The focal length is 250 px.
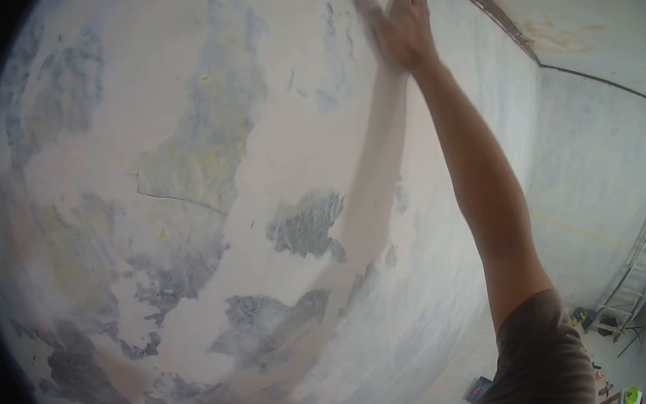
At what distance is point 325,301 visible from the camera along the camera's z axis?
1.033 feet

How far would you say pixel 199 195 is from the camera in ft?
0.593

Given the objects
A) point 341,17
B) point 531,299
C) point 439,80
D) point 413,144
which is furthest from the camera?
point 413,144

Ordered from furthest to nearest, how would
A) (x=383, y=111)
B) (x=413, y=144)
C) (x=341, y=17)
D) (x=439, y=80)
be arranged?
(x=413, y=144), (x=383, y=111), (x=439, y=80), (x=341, y=17)

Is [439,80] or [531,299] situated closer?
[531,299]

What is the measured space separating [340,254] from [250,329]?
5.78 inches

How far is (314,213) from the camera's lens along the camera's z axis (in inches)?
10.35

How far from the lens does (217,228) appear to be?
19.8 centimetres

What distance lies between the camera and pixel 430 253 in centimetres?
50.2

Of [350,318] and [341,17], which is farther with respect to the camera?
[350,318]

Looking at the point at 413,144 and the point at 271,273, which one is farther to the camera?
the point at 413,144

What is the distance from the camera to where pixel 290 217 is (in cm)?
24.4

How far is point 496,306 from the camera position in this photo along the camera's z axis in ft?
0.672

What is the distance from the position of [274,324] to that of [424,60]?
0.363 m

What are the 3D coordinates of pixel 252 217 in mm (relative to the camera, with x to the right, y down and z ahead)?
(-64, 13, 217)

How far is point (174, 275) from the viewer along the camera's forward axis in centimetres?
17.9

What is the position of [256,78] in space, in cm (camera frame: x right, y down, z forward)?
(-5.8, -10.1, 17.9)

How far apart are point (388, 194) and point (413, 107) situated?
134mm

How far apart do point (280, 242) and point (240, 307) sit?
0.083 m

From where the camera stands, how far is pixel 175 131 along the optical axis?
15.2 centimetres

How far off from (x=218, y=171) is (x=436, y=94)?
244 millimetres

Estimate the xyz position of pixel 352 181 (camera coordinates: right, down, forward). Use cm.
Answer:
(3.4, -2.4, 28.5)

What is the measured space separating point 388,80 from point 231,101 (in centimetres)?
19.3
